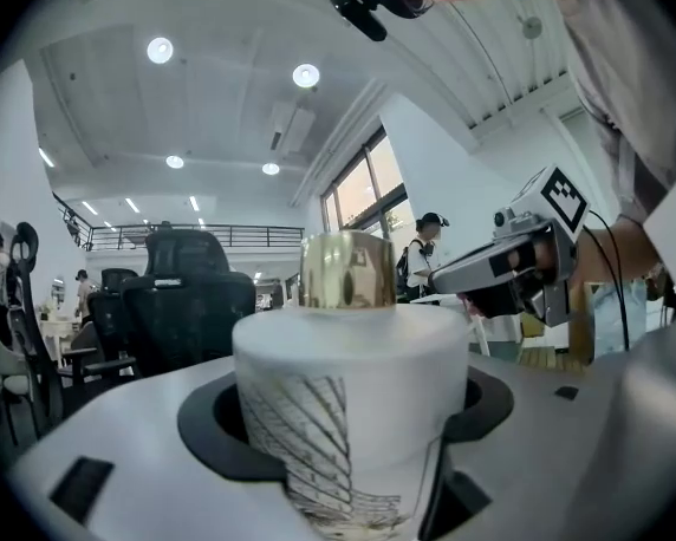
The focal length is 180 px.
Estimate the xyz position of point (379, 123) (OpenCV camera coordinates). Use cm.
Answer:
(91.6, -341.6, 333.5)

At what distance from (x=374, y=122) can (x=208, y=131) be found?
4190 millimetres

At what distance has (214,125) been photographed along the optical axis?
10.727 ft

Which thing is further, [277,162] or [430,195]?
[277,162]

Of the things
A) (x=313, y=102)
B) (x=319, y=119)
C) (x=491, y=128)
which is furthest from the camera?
(x=319, y=119)

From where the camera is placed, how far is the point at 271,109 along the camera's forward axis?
10.857 ft

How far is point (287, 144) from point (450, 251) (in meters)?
4.750

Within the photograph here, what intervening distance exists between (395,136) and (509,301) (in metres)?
3.759

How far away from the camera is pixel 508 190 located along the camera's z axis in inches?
56.17

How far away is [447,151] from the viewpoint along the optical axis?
200.8 centimetres

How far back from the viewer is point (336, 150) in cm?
427.3

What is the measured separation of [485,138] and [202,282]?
3.018 meters

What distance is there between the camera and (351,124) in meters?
3.515

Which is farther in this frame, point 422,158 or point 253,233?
point 253,233

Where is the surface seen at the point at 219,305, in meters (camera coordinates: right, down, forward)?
(-0.384, 0.114, 0.523)

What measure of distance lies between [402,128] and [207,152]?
5.146 meters

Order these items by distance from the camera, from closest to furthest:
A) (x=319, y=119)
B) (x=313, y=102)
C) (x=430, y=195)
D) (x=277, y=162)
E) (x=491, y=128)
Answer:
(x=491, y=128), (x=430, y=195), (x=313, y=102), (x=319, y=119), (x=277, y=162)

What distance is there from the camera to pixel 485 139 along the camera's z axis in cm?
151.1

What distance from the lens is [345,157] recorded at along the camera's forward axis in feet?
14.124

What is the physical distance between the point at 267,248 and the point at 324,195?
253.0 centimetres

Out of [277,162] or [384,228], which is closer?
[384,228]

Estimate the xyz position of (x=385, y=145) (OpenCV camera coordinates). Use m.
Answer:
(1.037, -2.811, 3.413)

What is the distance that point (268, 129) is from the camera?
3701mm
